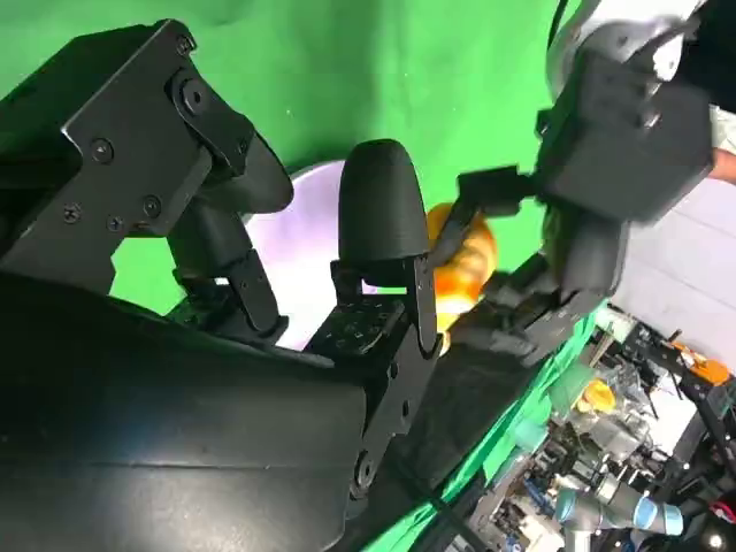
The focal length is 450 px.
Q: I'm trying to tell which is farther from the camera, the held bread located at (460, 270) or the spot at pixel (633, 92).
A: The farther one is the held bread located at (460, 270).
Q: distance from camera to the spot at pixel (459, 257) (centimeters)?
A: Roughly 25.9 centimeters from the viewpoint.
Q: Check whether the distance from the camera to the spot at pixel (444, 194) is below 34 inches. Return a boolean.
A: true
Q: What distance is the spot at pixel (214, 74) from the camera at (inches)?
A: That's 8.5 inches.
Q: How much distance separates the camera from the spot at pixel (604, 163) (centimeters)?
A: About 18.4 centimeters from the camera.
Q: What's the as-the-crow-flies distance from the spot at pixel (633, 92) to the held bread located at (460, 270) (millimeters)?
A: Roughly 118 millimeters.
